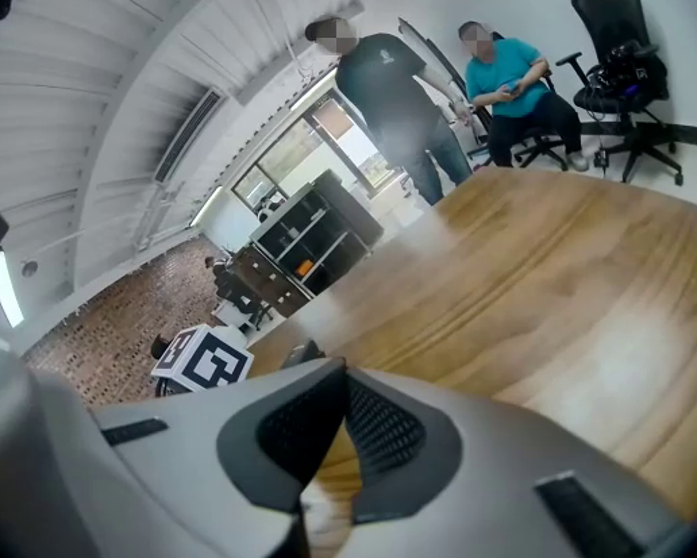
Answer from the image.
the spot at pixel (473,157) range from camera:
198.8 centimetres
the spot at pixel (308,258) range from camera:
207.3 centimetres
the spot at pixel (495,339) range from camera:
16.2 centimetres
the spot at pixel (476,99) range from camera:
94.7 centimetres
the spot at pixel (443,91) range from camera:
74.8 centimetres
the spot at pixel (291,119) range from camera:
329.2 centimetres
